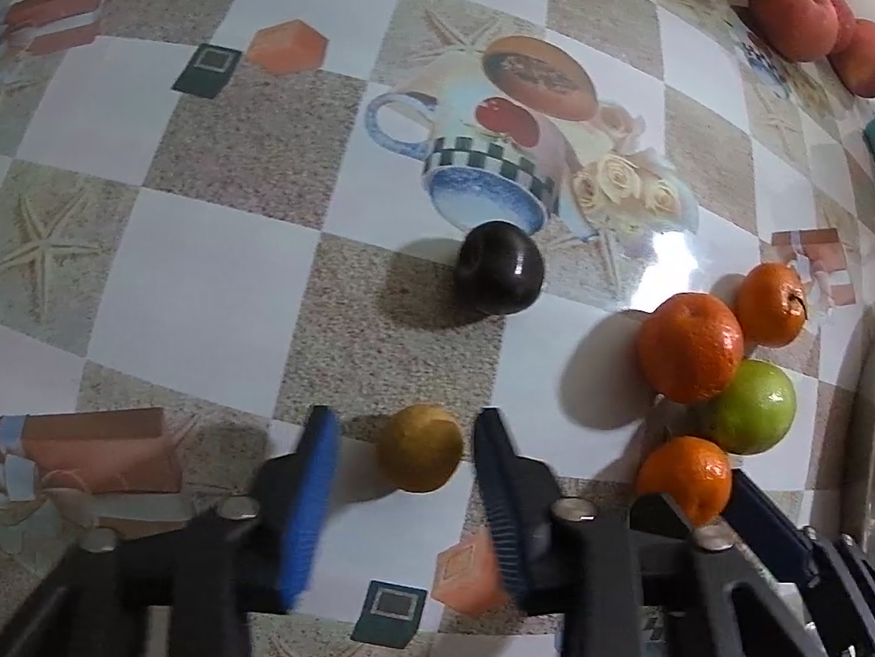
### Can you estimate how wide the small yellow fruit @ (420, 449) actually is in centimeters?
2.3 centimeters

